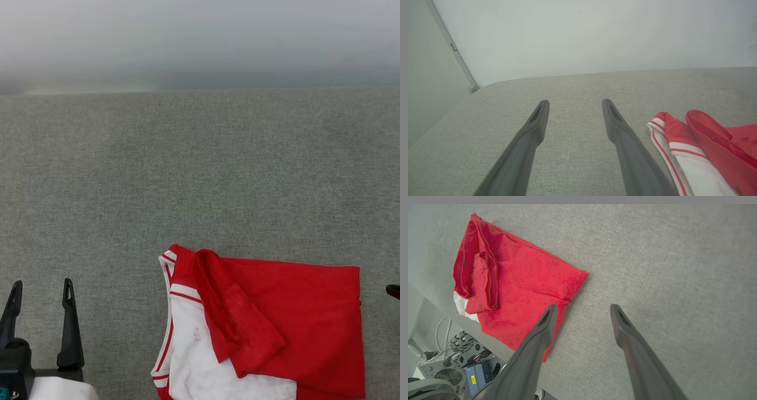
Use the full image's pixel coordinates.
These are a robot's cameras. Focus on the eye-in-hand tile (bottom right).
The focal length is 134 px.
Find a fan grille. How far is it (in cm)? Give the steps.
Position in the image: (448, 372)
Opposite edges: (439, 371), (461, 380)
Apparent size = √((461 - 439)² + (380 - 371)²) = 24 px
True size ≈ 11.6 cm
Distance from the camera = focal length · true size / apparent size = 134 · 11.6 / 24 = 64.8 cm
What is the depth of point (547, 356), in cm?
20.6
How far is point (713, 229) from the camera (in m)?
0.16
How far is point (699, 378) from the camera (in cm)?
15.2
